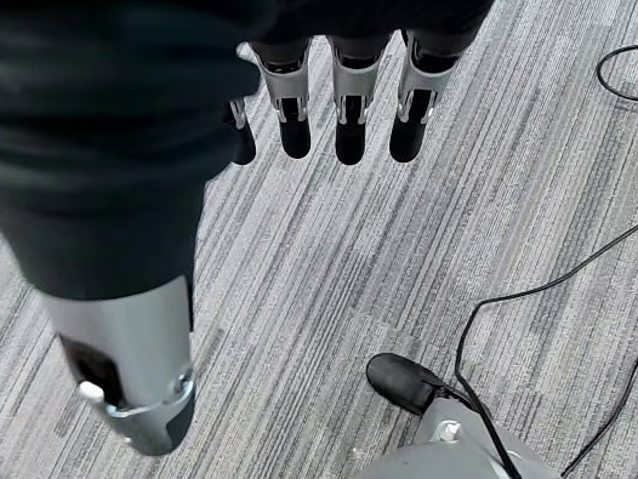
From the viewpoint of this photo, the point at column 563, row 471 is 47.3cm away.
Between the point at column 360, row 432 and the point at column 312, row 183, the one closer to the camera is the point at column 360, row 432.
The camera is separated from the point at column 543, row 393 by 50.4cm.
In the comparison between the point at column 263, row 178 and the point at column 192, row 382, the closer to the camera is the point at column 192, row 382.
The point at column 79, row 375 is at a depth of 7.0cm.
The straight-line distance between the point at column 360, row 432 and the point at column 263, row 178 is 46.1cm.
